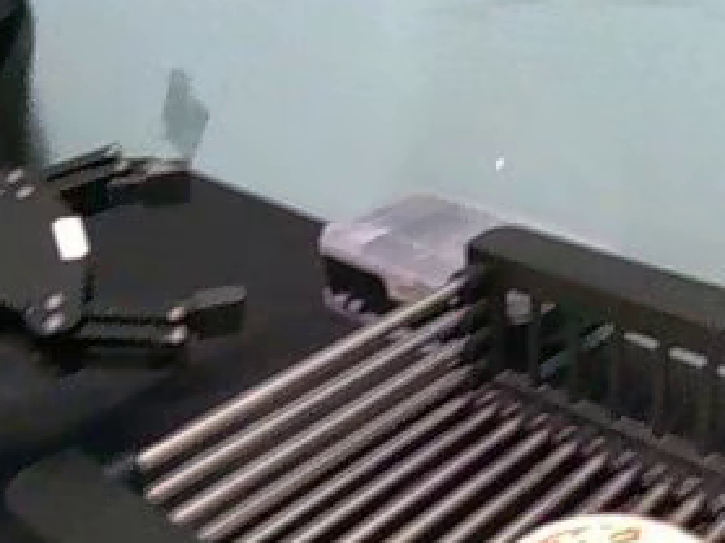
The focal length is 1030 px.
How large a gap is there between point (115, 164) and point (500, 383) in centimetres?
20.3

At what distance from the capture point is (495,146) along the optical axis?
2.002ft

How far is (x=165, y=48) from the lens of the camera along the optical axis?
2.846ft

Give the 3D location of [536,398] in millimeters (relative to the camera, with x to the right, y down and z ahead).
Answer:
(84, 61, 484)

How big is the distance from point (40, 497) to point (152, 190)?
152 millimetres

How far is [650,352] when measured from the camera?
456 mm

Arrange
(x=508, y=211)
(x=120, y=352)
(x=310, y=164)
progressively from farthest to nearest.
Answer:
(x=310, y=164) > (x=508, y=211) > (x=120, y=352)

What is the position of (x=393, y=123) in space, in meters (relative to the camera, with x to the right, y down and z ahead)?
(0.021, -0.094, 0.676)

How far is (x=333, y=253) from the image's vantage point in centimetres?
60.3

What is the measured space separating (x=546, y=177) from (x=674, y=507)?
9.07 inches

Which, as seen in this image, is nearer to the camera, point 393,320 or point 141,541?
point 141,541

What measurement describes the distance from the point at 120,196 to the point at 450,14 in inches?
9.85

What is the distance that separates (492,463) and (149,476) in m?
0.153

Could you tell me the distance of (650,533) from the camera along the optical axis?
0.378m

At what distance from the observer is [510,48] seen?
0.577m

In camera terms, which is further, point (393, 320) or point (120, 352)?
point (393, 320)

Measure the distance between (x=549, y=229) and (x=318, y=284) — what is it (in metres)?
0.156

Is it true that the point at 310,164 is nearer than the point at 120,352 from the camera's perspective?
No

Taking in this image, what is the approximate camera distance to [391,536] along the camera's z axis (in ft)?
1.383

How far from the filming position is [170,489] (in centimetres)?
37.5

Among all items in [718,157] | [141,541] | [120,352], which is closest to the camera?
[141,541]

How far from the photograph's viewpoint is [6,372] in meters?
0.599

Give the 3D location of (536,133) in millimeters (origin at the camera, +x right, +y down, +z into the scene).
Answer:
(98, -76, 583)
